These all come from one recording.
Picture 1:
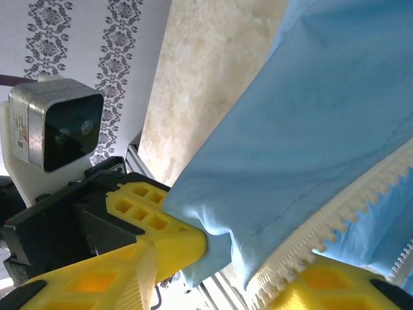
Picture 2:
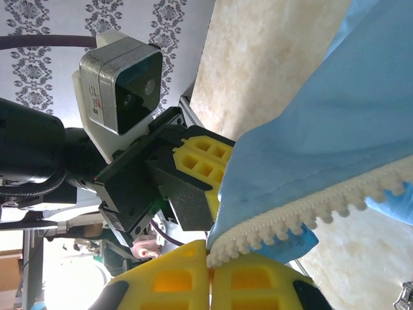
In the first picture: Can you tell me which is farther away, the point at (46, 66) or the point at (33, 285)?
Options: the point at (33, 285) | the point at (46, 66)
the point at (46, 66)

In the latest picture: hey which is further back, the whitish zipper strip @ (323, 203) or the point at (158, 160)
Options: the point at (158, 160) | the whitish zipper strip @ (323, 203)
the point at (158, 160)

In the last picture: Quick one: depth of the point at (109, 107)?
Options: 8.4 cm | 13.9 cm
13.9 cm

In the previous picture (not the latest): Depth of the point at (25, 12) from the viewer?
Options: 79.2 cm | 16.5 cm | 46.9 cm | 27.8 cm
46.9 cm

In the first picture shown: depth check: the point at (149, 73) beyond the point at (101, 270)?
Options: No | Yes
Yes

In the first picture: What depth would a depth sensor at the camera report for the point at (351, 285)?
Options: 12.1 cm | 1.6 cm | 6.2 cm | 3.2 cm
6.2 cm

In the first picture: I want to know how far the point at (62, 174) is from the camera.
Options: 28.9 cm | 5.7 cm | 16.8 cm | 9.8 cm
16.8 cm

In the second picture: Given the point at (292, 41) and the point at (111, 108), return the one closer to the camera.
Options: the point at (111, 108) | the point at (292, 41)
the point at (111, 108)

